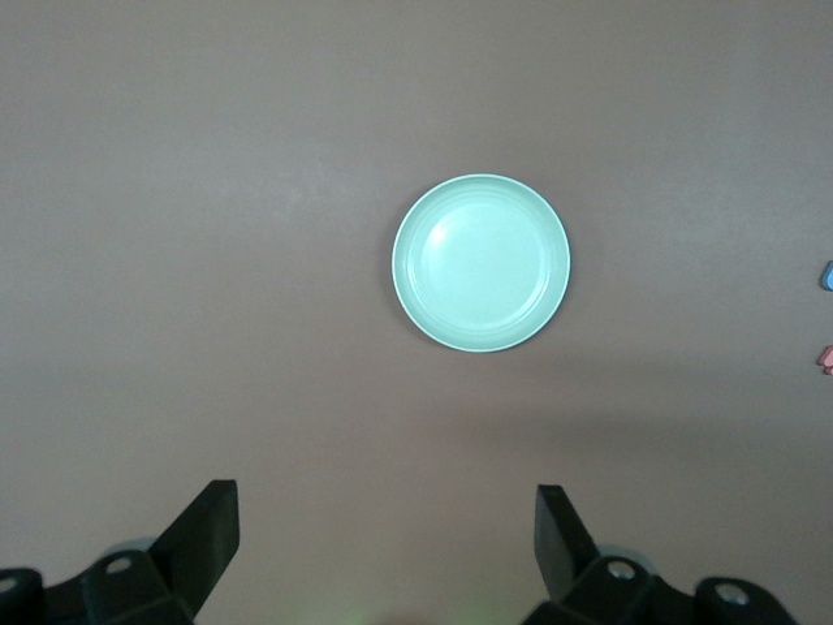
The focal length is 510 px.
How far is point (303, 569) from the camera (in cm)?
64.3
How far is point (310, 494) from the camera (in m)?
0.631
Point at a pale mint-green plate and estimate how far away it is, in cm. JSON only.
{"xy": [482, 248], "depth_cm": 58.5}
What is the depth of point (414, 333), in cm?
60.3
